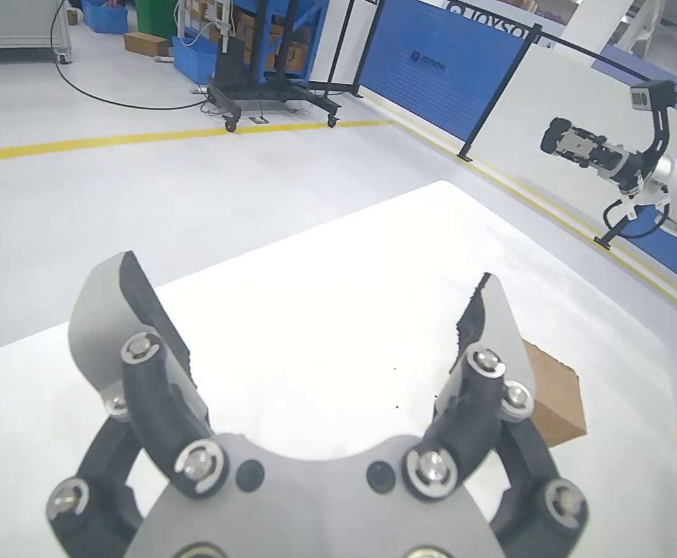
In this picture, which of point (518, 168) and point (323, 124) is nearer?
point (323, 124)

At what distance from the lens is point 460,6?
260.9 cm

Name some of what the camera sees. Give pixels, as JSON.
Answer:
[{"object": "carton", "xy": [557, 394]}]

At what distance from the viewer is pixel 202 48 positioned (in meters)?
2.314

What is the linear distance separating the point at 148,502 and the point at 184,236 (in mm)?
1093

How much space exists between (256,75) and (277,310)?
2451 millimetres

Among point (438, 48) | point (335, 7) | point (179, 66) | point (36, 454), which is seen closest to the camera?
point (36, 454)

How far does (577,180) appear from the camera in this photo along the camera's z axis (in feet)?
8.356

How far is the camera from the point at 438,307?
445mm

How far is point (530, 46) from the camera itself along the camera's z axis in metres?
2.376

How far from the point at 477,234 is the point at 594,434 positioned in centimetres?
38.4

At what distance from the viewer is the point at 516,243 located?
67.7cm

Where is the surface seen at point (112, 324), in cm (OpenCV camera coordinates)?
(-6.0, 1.2, 7.6)

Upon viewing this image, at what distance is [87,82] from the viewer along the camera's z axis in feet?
5.721

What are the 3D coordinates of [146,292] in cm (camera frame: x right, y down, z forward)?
(-6.1, 0.4, 9.2)

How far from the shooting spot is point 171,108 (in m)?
1.834

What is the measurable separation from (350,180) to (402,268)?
156.3 cm

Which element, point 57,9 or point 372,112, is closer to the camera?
point 57,9
